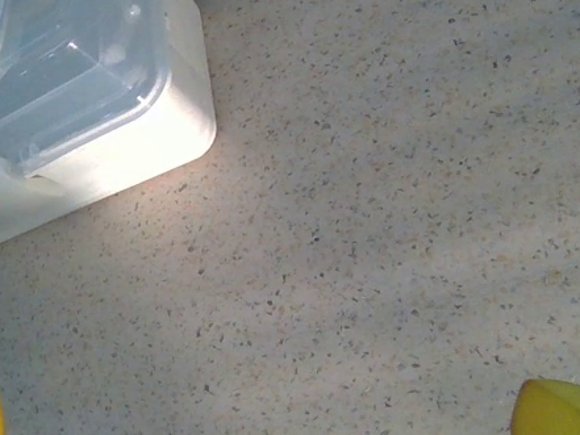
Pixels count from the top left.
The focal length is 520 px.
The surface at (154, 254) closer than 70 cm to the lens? Yep.
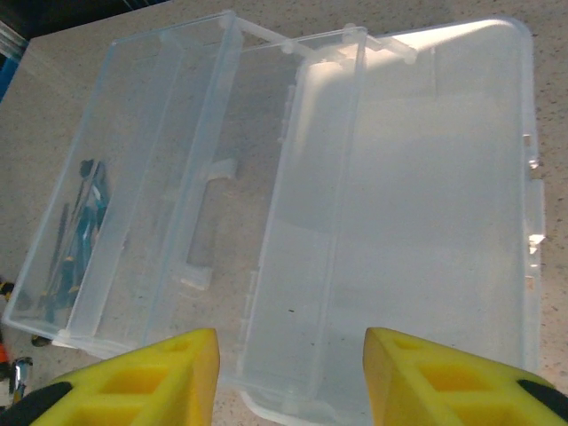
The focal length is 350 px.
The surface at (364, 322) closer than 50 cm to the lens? Yep.
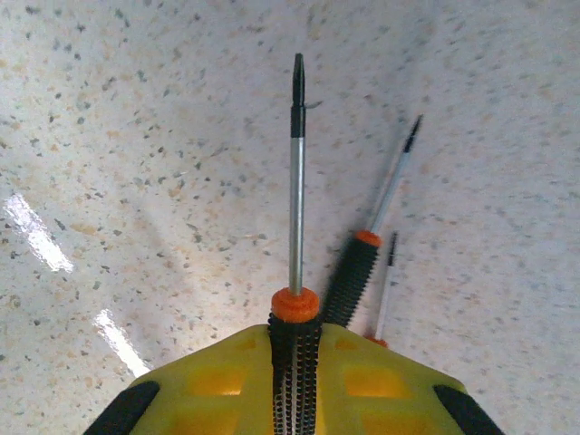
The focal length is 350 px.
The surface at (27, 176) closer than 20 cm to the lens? Yep.
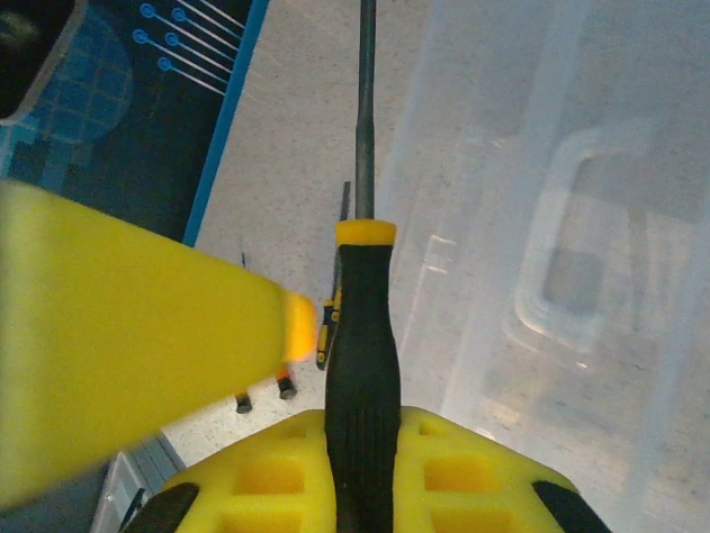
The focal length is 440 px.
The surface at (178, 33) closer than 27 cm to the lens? Nope.
